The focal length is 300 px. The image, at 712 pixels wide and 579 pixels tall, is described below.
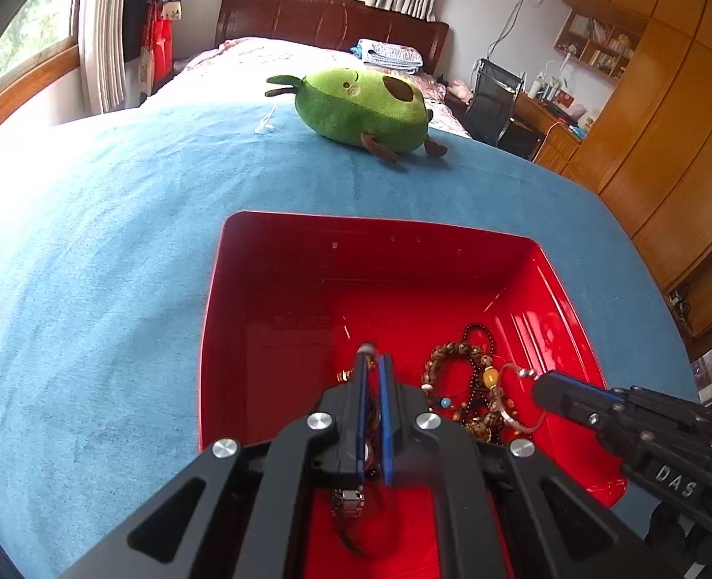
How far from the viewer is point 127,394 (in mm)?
150

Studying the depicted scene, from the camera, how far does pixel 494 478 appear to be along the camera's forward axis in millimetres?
60

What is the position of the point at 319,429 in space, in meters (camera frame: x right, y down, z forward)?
(-0.010, 0.038, 0.075)

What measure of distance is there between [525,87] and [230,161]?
2.85 meters

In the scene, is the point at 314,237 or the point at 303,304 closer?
the point at 314,237

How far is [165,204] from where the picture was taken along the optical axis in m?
0.25

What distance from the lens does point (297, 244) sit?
201mm

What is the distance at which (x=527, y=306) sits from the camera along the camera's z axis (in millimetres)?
246

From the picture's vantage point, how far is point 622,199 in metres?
1.18

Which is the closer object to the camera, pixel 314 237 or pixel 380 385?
pixel 380 385

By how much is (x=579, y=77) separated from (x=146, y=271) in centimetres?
325.3

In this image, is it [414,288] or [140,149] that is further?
[140,149]

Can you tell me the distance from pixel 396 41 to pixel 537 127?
1296 mm

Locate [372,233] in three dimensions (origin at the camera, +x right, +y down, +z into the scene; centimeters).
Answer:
(1.1, -3.8, 20.6)

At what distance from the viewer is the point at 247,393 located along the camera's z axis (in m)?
0.18

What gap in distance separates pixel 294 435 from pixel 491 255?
0.733 ft

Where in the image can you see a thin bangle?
(510, 411)

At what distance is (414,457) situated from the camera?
7.0cm
